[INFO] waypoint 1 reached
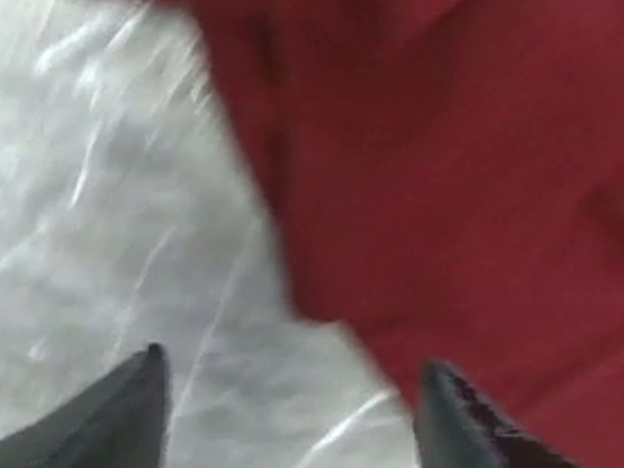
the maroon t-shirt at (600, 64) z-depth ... 0.21 m
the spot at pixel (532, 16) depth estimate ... 0.20 m
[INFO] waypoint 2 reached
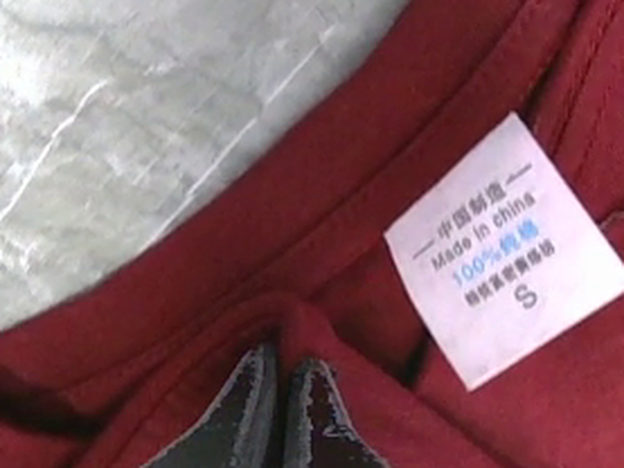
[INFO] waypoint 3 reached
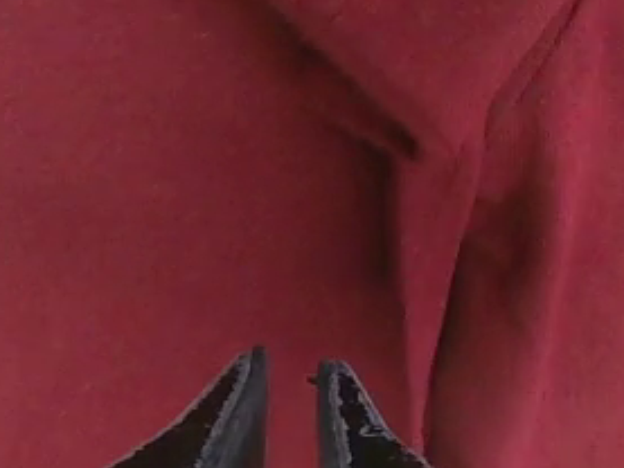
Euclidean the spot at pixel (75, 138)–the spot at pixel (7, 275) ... 0.03 m
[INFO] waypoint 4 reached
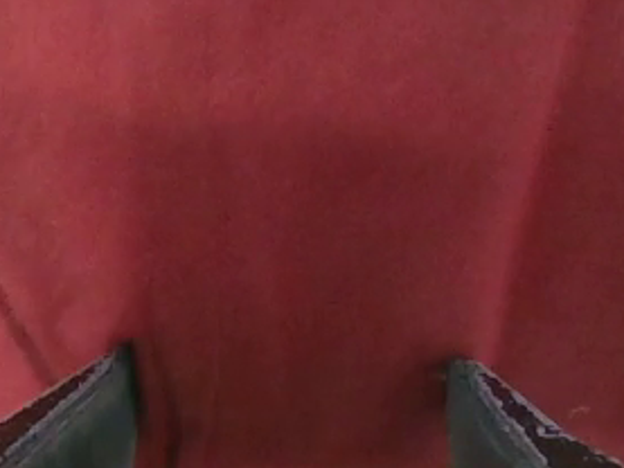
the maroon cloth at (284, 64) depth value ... 0.13 m
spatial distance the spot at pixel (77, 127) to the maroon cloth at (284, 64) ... 0.03 m
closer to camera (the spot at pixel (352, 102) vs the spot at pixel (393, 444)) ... The spot at pixel (352, 102)
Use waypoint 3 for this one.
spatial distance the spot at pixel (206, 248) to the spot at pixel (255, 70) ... 0.03 m
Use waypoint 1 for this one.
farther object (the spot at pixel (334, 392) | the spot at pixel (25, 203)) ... The spot at pixel (334, 392)
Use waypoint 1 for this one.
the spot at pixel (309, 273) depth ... 0.24 m
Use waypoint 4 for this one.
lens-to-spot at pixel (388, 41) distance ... 0.13 m
